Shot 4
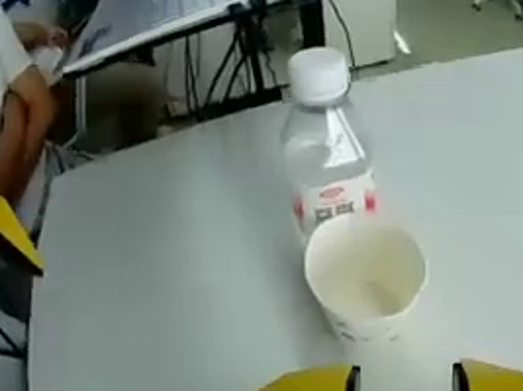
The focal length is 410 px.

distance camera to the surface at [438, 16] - 241.4 centimeters.
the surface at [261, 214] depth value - 38.6 centimeters.
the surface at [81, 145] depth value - 134.6 centimeters.
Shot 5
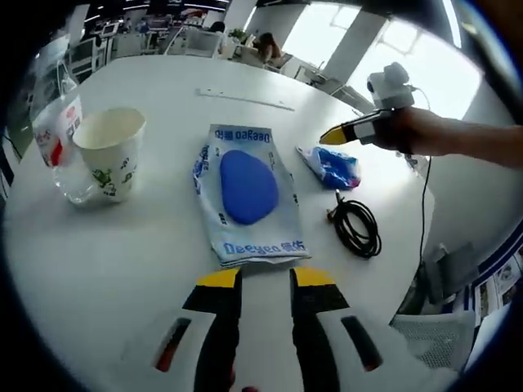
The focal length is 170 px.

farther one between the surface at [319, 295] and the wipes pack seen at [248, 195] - The wipes pack seen at [248, 195].
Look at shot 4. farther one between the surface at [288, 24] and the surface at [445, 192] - The surface at [288, 24].
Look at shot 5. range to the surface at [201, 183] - 18.5 centimeters.
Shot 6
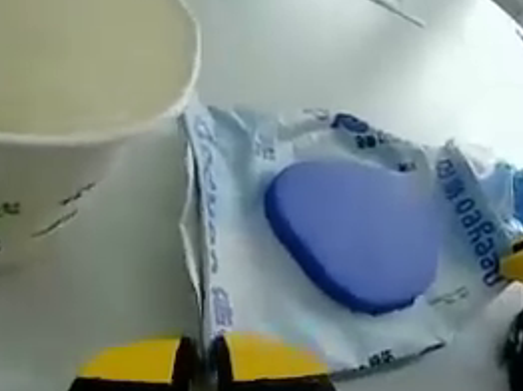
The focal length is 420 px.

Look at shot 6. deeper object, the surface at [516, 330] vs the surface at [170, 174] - The surface at [516, 330].
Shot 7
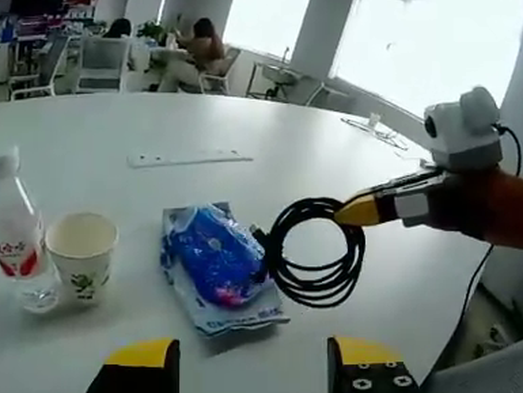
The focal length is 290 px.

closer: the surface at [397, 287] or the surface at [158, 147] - The surface at [397, 287].
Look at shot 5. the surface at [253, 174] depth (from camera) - 22.4 centimeters.
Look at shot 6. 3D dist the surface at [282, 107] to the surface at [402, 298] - 11.5 centimeters.
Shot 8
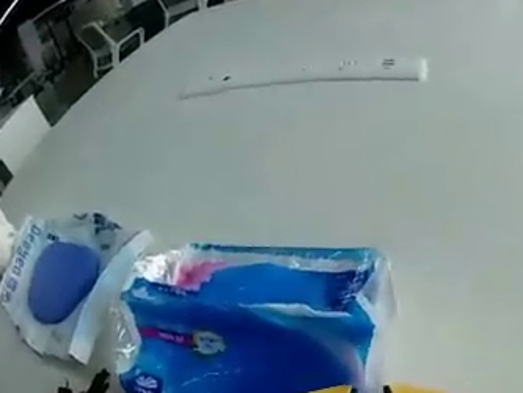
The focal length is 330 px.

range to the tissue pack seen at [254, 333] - 12.6 centimeters.
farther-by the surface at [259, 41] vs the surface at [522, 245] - 34.9 centimeters.
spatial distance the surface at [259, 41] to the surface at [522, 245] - 46.7 centimeters.
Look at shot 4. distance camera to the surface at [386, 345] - 26.6 centimeters.
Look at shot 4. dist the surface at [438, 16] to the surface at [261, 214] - 263.0 centimeters.
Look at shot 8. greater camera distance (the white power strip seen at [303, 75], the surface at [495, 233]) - The white power strip seen at [303, 75].
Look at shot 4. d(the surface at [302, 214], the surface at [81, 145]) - 128.7 centimeters.
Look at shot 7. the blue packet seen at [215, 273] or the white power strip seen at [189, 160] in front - The blue packet.
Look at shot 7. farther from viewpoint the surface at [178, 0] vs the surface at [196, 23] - The surface at [178, 0].
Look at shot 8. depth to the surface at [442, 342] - 12.5 centimeters.
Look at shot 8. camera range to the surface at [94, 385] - 15.5 centimeters.
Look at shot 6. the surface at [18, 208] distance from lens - 7.1 centimeters.
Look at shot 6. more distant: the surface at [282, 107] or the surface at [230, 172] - The surface at [282, 107].
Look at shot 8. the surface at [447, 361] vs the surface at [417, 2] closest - The surface at [447, 361].
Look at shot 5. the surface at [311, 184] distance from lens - 28.1 centimeters.
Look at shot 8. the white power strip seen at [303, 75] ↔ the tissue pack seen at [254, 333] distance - 29.7 centimeters.
